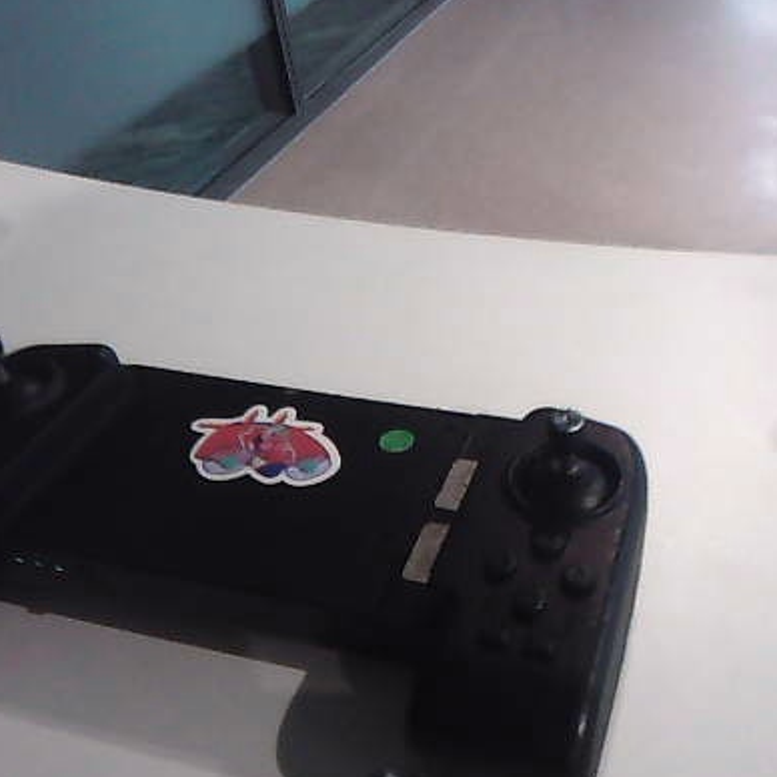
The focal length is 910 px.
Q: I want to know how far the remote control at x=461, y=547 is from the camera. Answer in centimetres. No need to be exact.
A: 22 cm.
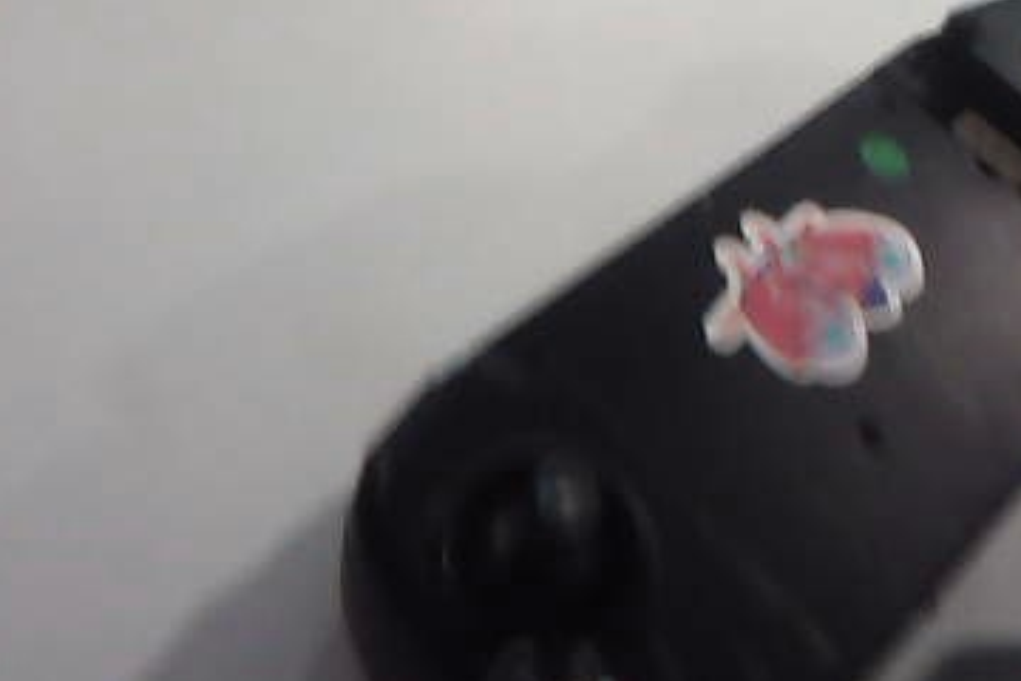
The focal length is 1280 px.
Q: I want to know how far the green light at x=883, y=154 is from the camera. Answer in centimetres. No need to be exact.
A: 27 cm.
